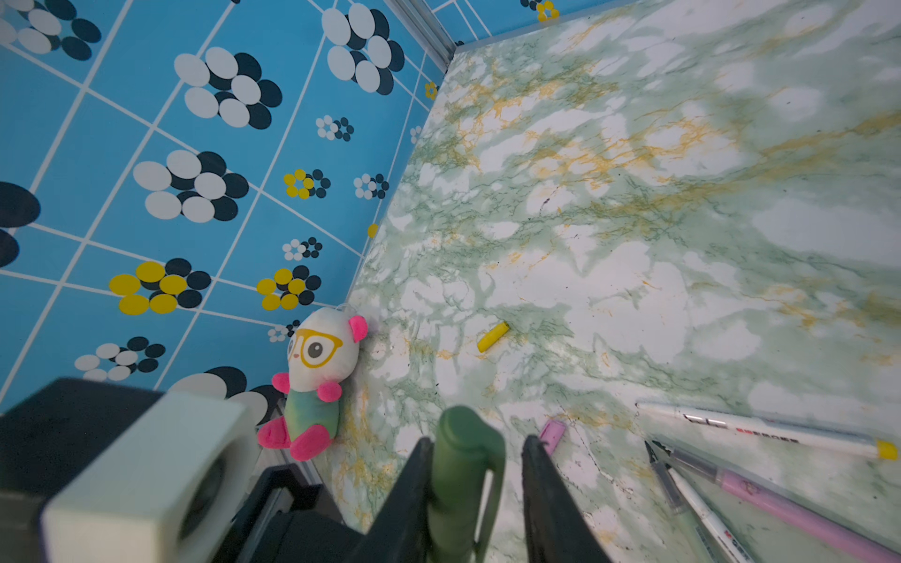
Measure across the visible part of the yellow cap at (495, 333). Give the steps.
Actual size ≈ 4.2 cm
Opposite edges: (478, 348), (508, 324)
Apparent size = √((508 − 478)² + (348 − 324)²) = 38 px
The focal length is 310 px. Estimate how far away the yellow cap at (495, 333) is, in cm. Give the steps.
Depth = focal length × actual size ÷ apparent size = 310 × 4.2 ÷ 38 = 34.3 cm
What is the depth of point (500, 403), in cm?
32.2
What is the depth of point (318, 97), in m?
0.510
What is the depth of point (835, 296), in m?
0.206
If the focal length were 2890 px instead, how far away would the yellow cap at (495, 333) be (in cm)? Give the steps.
Depth = focal length × actual size ÷ apparent size = 2890 × 4.2 ÷ 38 = 319.4 cm
